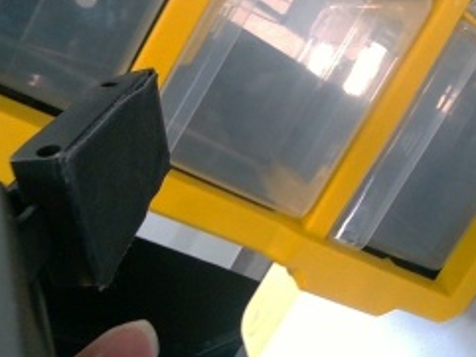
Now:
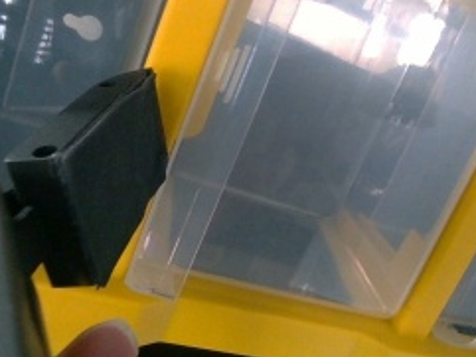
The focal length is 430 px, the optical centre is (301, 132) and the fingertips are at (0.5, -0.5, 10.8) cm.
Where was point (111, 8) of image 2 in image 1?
out of view
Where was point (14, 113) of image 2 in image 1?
[30, 49]
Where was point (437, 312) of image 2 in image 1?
[330, 222]
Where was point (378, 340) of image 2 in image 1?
[291, 230]
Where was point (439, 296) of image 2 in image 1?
[332, 211]
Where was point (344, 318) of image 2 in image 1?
[269, 213]
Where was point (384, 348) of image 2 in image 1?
[295, 235]
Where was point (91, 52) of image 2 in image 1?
[83, 16]
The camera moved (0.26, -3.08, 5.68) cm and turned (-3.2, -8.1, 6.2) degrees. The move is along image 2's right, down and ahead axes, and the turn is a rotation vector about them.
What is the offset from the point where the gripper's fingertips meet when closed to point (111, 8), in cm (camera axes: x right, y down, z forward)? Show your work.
Same point in image 1: out of view, so can't triangulate
Estimated depth ≈ 15.0 cm
Right of the camera = (x − centre x) × depth ÷ focal length = (111 − 301) × 15.0 ÷ 430 = -6.6 cm
Down from the camera = (y − centre y) × depth ÷ focal length = (8 − 132) × 15.0 ÷ 430 = -4.3 cm
Offset = (right, down, depth) − fingertips = (-6.6, -4.3, 15.0) − (0.5, -0.5, 10.8) = (-7.1, -3.8, 4.2) cm
Between the fingers? no
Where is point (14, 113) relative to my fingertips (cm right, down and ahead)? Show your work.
Same point in image 1: (30, 49)
Lens distortion: small
Without the rotation = (30, 49) rotated by (3.2, 8.1, -6.2) degrees = (98, 56)
Disparity in x = 98 − 14 = 84 px
Pixels from centre = 98 − 301 = -203 px
Depth = (focal length × move right − pixels from centre × move ahead) ÷ disparity = (430 × 0.26 − (-203) × 5.68) ÷ 84 = (111.8 − (-1153.04)) ÷ 84 = 1264.84 ÷ 84 = 15.1 cm
Right of the camera = (x − centre x) × depth ÷ focal length = (14 − 301) × 15.1 ÷ 430 = -10.1 cm
Down from the camera = (y − centre y) × depth ÷ focal length = (113 − 132) × 15.1 ÷ 430 = -0.7 cm
Offset = (right, down, depth) − fingertips = (-10.1, -0.7, 15.1) − (0.5, -0.5, 10.8) = (-10.6, -0.2, 4.3) cm
Between the fingers? no
